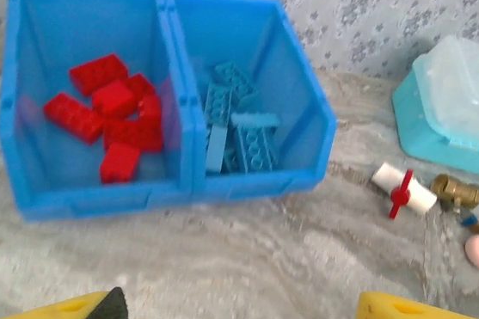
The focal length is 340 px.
Input: If a text caption were centered exactly between the red lego located at x=66, y=112 and the small blue brick located at x=251, y=142, on which side of the caption would the small blue brick located at x=251, y=142 be: right or left?
Output: right
Input: Reading the image from right to left, which do you come to first, the red lego located at x=66, y=112 or the small blue brick located at x=251, y=142?
Output: the small blue brick
